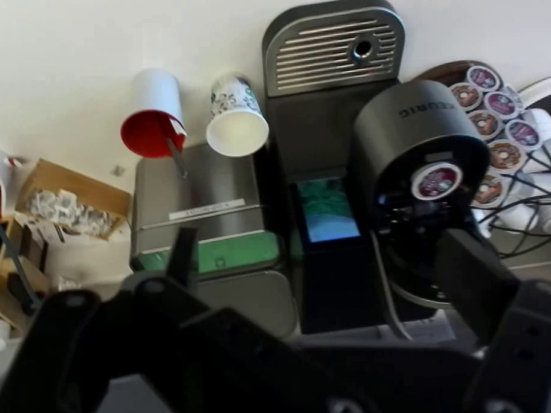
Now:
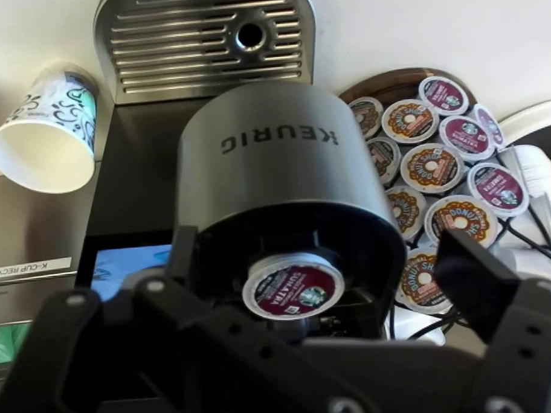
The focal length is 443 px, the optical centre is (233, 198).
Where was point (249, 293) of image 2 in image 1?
[416, 184]
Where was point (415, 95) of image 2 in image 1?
[464, 79]
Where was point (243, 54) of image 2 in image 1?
[357, 59]
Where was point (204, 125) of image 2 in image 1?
[382, 105]
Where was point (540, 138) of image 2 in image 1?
[546, 103]
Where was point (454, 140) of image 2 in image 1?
[494, 107]
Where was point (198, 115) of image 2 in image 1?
[375, 100]
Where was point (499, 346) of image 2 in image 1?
on the gripper
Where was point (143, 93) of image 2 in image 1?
[289, 88]
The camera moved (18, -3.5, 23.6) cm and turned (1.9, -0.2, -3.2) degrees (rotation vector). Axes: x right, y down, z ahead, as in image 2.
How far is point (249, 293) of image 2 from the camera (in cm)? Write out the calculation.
Same point in image 1: (416, 184)
Lens distortion: small
Without the rotation = (416, 184) rotated by (-1.9, 0.2, 3.2) degrees = (418, 209)
Disparity in x = 418 - 249 = 169 px
Pixels from centre = 418 - 233 = 185 px
Depth = (focal length · move right - pixels from centre · move ahead) / disparity = (443 · 18 - 185 · 23.6) / 169 = (7974 - 4366) / 169 = 3608 / 169 = 21.3 cm
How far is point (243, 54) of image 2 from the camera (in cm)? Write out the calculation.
Same point in image 1: (357, 59)
Lens distortion: small
Without the rotation = (357, 59) rotated by (-1.9, 0.2, 3.2) degrees = (365, 82)
Disparity in x = 365 - 243 = 122 px
Pixels from centre = 365 - 233 = 132 px
Depth = (focal length · move right - pixels from centre · move ahead) / disparity = (443 · 18 - 132 · 23.6) / 122 = (7974 - 3115.2) / 122 = 4858.8 / 122 = 39.8 cm
